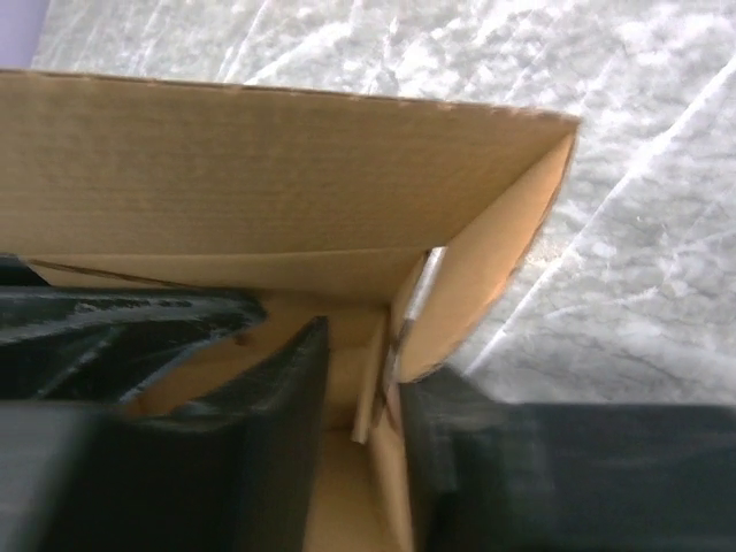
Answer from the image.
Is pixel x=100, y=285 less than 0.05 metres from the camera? No
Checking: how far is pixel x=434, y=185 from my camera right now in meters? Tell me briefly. Close to 0.09 metres.
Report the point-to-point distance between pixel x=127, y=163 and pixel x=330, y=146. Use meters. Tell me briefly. Just about 0.03 metres.
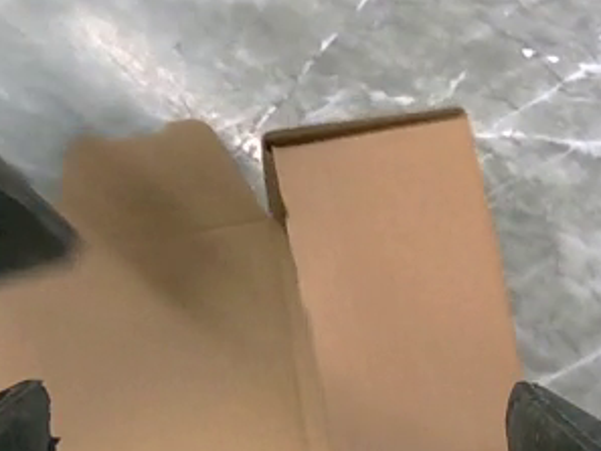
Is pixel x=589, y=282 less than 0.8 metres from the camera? Yes
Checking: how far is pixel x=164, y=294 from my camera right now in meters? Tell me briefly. Close to 0.34 metres.
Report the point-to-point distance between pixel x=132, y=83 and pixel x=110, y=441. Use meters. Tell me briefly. Just about 0.15 metres.
